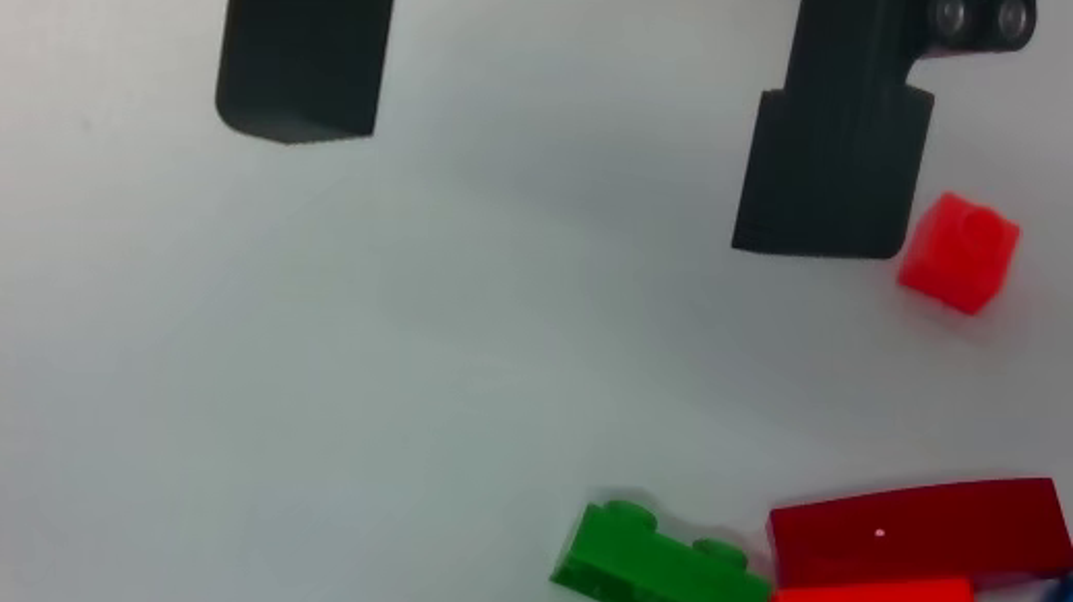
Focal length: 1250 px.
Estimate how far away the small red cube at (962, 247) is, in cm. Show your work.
Real span ~ 1.8 cm
Edges: (938, 303), (981, 207)
Span in the image = sqrt((981 - 938)**2 + (303 - 207)**2) = 105 px
Depth = focal length * real span / span in the image = 1250 * 1.8 / 105 = 21.4 cm
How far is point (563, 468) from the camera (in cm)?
21.4
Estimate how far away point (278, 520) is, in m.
0.20
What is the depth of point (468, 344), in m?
0.22
